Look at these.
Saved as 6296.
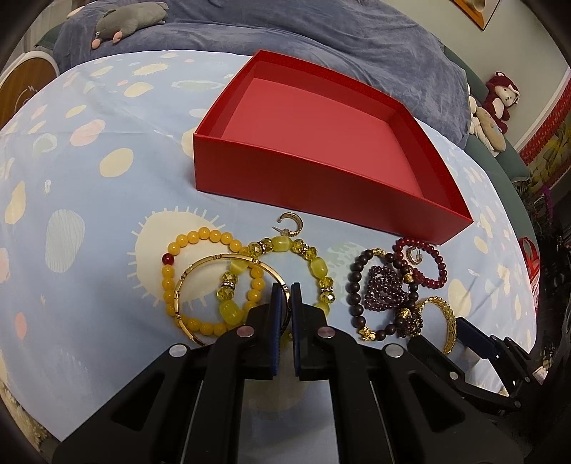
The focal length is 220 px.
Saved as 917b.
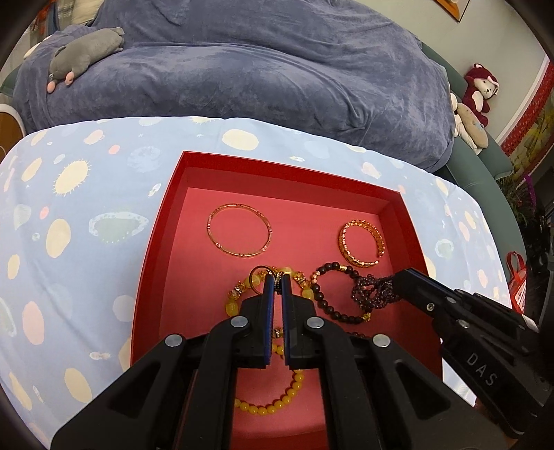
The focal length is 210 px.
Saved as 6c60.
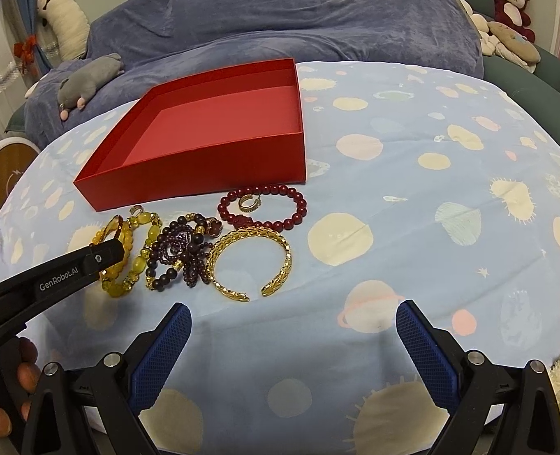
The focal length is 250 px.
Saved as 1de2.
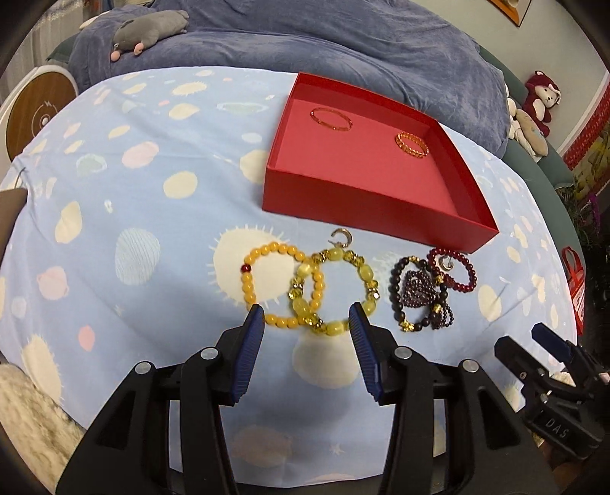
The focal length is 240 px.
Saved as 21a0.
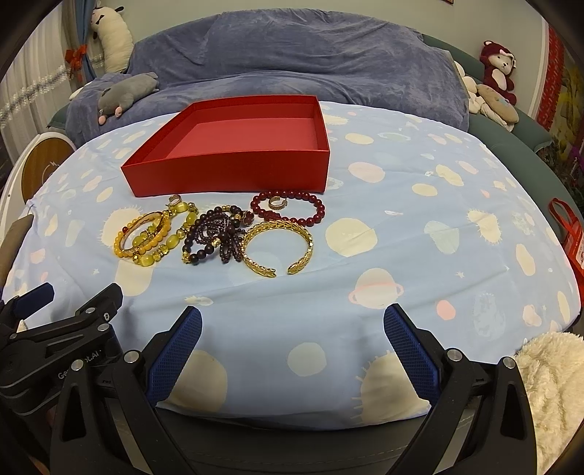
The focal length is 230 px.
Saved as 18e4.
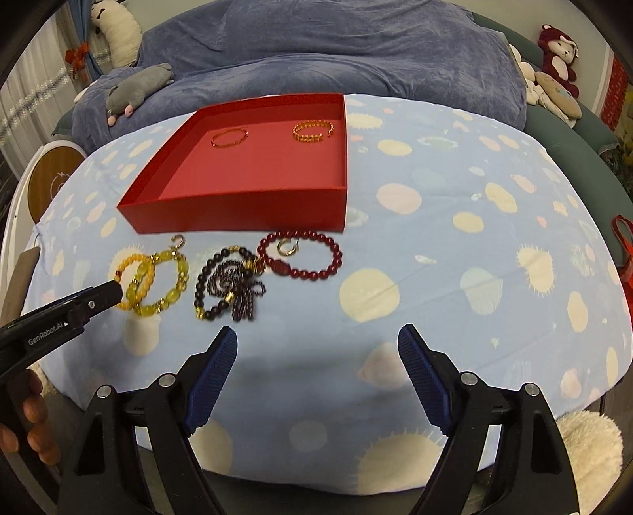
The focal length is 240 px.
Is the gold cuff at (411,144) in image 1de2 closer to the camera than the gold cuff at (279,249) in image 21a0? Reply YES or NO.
NO
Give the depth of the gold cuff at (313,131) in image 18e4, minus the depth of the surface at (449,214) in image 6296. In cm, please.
17.5
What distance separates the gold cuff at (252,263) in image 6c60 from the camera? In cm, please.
17.5
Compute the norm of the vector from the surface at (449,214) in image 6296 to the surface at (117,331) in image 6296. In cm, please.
24.7
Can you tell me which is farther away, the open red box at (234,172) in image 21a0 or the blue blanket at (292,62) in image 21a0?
blue blanket
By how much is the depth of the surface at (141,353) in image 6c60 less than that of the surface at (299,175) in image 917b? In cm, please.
13.0
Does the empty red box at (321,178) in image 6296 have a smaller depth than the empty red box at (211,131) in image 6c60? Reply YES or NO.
YES
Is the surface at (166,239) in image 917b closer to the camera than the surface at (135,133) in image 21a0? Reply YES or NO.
YES
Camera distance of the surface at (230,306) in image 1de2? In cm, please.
15.0
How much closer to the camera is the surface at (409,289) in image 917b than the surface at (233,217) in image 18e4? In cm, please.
8.8
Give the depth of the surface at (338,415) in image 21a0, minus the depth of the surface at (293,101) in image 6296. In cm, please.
-14.5
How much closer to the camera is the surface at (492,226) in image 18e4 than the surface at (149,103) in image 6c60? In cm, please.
12.7
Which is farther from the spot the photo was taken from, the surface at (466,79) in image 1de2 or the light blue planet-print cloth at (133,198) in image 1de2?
surface at (466,79) in image 1de2
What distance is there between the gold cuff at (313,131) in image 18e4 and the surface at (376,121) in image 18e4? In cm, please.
11.1
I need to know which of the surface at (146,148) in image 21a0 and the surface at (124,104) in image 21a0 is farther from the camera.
surface at (124,104) in image 21a0
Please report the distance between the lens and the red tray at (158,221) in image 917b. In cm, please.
13.3
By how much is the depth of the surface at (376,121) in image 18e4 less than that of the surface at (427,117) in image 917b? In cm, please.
43.9
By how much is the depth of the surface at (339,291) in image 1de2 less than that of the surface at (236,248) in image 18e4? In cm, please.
3.6
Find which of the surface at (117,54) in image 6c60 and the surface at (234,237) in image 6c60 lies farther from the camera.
surface at (117,54) in image 6c60
